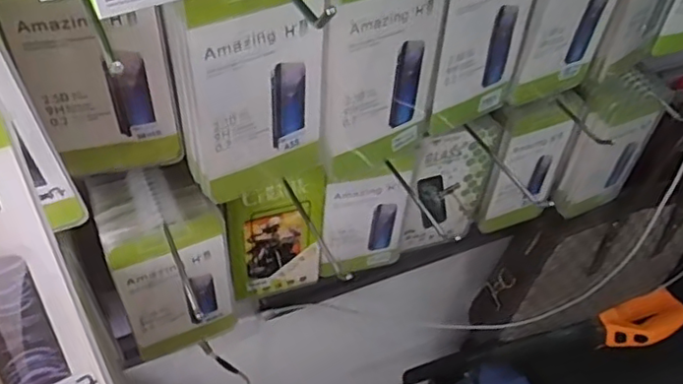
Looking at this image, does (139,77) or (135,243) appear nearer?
(139,77)

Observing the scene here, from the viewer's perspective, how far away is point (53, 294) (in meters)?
0.265

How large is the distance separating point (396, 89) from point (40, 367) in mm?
285

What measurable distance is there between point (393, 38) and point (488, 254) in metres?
0.675

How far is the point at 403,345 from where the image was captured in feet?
3.935

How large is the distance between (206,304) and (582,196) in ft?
1.500

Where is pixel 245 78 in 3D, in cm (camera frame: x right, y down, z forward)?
(-5.9, -7.0, 38.1)

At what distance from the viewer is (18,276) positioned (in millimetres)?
258

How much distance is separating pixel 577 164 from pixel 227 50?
0.484 metres

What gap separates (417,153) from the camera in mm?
572

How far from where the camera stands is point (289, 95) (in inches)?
16.20

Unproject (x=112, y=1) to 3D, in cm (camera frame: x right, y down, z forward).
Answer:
(-9.2, -7.7, 25.0)

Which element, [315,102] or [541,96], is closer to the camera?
[315,102]

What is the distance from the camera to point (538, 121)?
634mm

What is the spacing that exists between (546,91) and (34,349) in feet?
1.647

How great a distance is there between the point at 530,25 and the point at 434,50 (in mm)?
101

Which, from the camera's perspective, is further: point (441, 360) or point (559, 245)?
point (441, 360)

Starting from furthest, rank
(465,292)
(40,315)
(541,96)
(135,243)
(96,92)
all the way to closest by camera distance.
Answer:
(465,292) > (541,96) > (135,243) > (96,92) > (40,315)

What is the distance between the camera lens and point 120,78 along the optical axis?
0.412 m

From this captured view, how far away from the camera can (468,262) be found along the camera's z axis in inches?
41.35

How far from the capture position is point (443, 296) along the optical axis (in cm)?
111.0

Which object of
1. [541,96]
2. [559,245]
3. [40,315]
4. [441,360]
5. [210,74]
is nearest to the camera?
[40,315]

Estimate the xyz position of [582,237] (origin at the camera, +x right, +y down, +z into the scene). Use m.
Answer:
(0.328, 0.062, 0.847)
